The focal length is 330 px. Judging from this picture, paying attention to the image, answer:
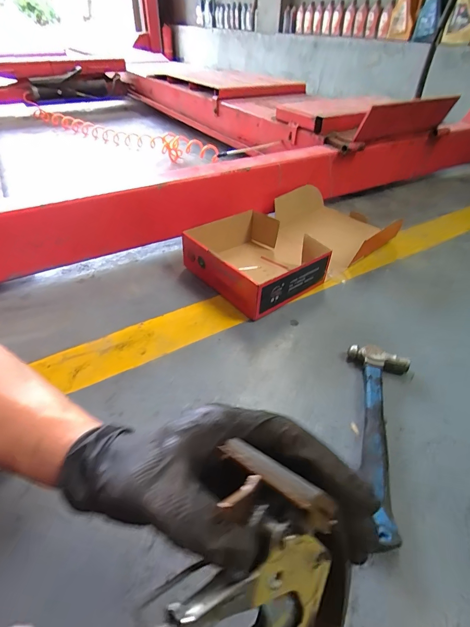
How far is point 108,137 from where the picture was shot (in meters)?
1.650

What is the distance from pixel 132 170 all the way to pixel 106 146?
0.241 meters

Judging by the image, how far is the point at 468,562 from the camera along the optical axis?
0.378m

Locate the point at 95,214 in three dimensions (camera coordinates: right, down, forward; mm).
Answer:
(-300, -213, 705)

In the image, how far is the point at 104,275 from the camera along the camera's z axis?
2.570 feet

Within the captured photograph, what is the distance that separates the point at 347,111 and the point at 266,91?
0.531 m

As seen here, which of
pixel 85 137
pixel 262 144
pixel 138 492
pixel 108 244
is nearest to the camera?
pixel 138 492

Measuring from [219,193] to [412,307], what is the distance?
52.4 cm

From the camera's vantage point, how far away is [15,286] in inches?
29.26

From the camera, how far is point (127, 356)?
607 mm

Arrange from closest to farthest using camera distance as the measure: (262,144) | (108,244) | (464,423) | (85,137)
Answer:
(464,423) < (108,244) < (262,144) < (85,137)

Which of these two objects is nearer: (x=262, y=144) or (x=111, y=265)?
(x=111, y=265)

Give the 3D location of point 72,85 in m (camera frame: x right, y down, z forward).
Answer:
(-0.916, -1.283, 1.853)

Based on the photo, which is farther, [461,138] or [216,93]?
[216,93]

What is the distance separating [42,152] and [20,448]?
2.090 metres

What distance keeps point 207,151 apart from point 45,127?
42.74 inches

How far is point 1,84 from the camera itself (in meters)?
1.867

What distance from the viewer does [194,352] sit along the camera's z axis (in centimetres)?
61.6

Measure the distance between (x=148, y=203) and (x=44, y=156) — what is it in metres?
1.537

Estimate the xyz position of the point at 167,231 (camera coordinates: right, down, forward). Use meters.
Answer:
(-0.162, -0.196, 0.785)

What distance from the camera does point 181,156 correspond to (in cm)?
143.7

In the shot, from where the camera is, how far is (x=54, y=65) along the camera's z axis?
182.1cm

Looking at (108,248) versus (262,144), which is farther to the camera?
(262,144)
